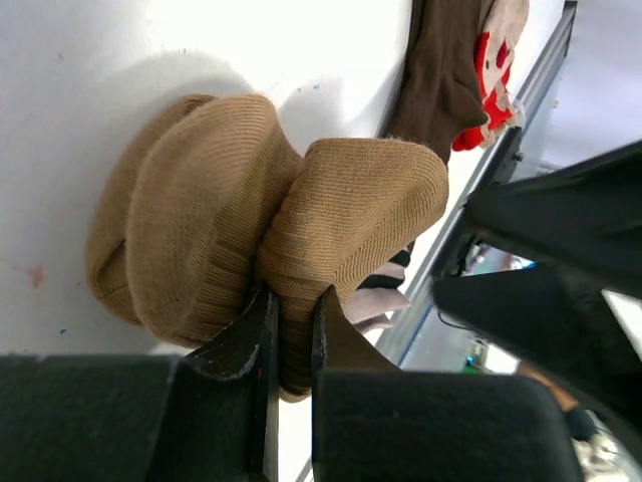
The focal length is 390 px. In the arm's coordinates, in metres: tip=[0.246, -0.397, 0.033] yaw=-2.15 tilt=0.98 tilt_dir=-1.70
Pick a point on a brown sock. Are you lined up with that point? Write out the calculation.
Brown sock: at (215, 180)
Going straight down, the gripper lands at: (303, 290)
Error right in the picture ≈ -0.033 m
Error up in the picture ≈ 0.052 m
Picture right, in the arm's axes = (cos(yaw), sin(yaw)) = (cos(-2.15), sin(-2.15)) = (-0.547, -0.837)
Picture up, in the arm's axes = (-sin(yaw), cos(yaw)) = (0.837, -0.547)
Move = error right * picture right + error up * picture up = -0.033 * (-0.547, -0.837) + 0.052 * (0.837, -0.547) = (0.062, -0.001) m
Target = tip + move = (0.246, -0.397) + (0.062, -0.001) = (0.308, -0.398) m
Length of the move = sqrt(0.062^2 + (-0.001)^2) = 0.062 m
Lined up (within 0.02 m)? 0.062 >= 0.02, so no
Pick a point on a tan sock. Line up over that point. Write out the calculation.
Tan sock: at (364, 196)
Going straight down, the gripper lands at: (303, 290)
Error right in the picture ≈ 0.002 m
Error up in the picture ≈ 0.043 m
Picture right, in the arm's axes = (cos(yaw), sin(yaw)) = (cos(-2.15), sin(-2.15)) = (-0.547, -0.837)
Picture up, in the arm's axes = (-sin(yaw), cos(yaw)) = (0.837, -0.547)
Move = error right * picture right + error up * picture up = 0.002 * (-0.547, -0.837) + 0.043 * (0.837, -0.547) = (0.035, -0.025) m
Target = tip + move = (0.246, -0.397) + (0.035, -0.025) = (0.281, -0.422) m
Length of the move = sqrt(0.035^2 + (-0.025)^2) = 0.043 m
Already lined up (within 0.02 m)? 0.043 >= 0.02, so no
